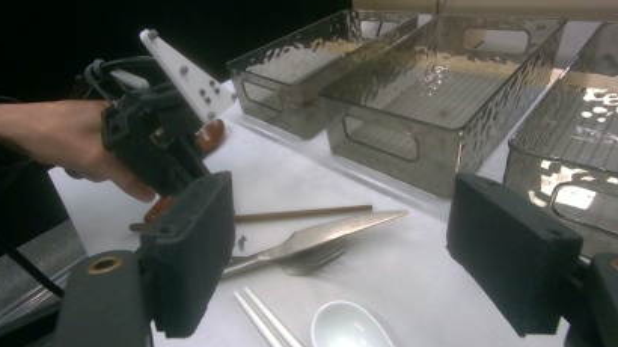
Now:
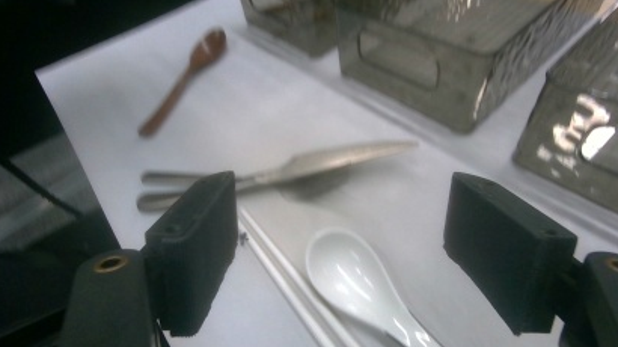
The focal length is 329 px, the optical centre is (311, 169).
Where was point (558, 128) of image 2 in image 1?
[530, 188]
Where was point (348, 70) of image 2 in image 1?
[337, 148]
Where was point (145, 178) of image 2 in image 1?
hidden
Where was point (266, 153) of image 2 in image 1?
[266, 230]
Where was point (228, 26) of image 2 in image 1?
[226, 116]
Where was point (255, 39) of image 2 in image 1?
[251, 126]
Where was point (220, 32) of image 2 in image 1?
[219, 123]
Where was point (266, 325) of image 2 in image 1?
out of view
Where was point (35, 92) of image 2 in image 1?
[44, 186]
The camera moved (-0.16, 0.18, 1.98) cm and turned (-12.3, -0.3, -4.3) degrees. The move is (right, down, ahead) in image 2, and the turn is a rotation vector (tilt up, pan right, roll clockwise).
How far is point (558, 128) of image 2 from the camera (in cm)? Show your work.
In image 1: (530, 188)
Lens distortion: small
Corrected for the turn = (530, 188) rotated by (12.3, 0.3, 4.3) degrees = (534, 134)
Disparity in x = 534 - 558 = -24 px
Pixels from centre = 534 - 311 = 223 px
Depth = (focal length * move right - pixels from centre * move ahead) / disparity = (329 * (-0.16) - 223 * 1.98) / (-24) = (-52.64 - 441.54) / (-24) = -494.18 / (-24) = 20.6 cm
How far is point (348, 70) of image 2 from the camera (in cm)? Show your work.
In image 1: (337, 148)
Lens distortion: small
Corrected for the turn = (337, 148) rotated by (12.3, 0.3, 4.3) degrees = (344, 77)
Disparity in y = 77 - 70 = 7 px, too small to triangulate
Depth: about 33.3 cm
